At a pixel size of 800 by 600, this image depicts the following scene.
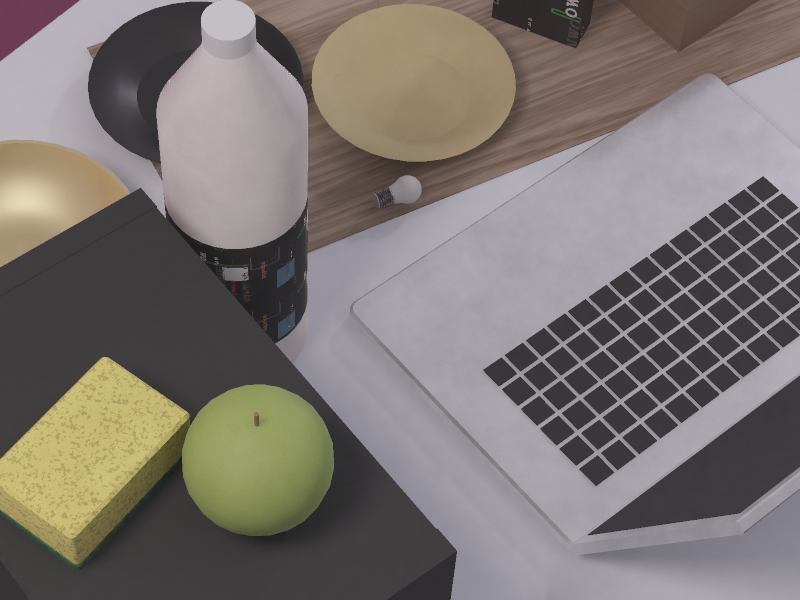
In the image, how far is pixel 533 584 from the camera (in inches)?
51.08

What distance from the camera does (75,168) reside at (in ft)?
4.68

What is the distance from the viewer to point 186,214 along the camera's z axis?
1228 millimetres

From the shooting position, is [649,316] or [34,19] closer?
[649,316]

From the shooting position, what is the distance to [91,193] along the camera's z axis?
4.672 ft

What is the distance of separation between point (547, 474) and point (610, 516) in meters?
0.05

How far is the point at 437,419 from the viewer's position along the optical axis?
4.468ft

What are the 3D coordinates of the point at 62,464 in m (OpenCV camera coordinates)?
(-0.173, 0.084, 1.059)

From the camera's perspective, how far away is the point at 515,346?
1380 millimetres

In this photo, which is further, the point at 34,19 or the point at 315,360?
the point at 34,19

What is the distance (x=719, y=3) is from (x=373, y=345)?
38.7 cm

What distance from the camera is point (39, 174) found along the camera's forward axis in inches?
56.39

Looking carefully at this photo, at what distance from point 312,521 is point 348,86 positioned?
1.632ft

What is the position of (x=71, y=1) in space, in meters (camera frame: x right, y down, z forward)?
(-0.323, -0.293, 2.029)

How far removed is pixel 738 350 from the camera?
4.545 feet

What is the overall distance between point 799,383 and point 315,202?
36.0 cm

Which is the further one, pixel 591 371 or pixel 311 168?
pixel 311 168
